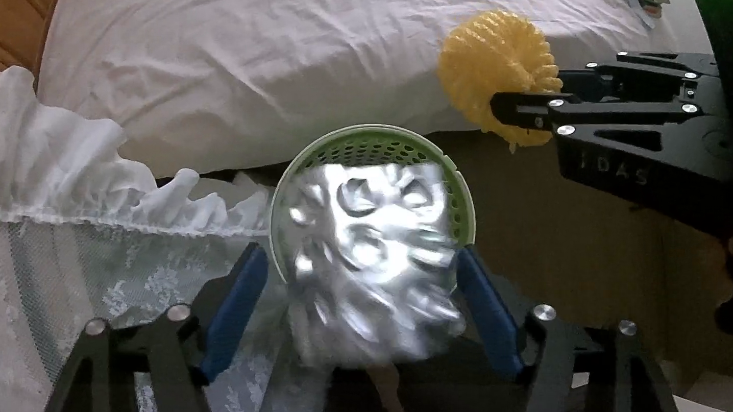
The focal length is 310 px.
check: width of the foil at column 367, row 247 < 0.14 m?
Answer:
yes
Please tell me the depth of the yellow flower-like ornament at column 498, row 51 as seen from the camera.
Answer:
approximately 138 mm
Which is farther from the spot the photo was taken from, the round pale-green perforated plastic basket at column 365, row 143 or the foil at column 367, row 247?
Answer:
the round pale-green perforated plastic basket
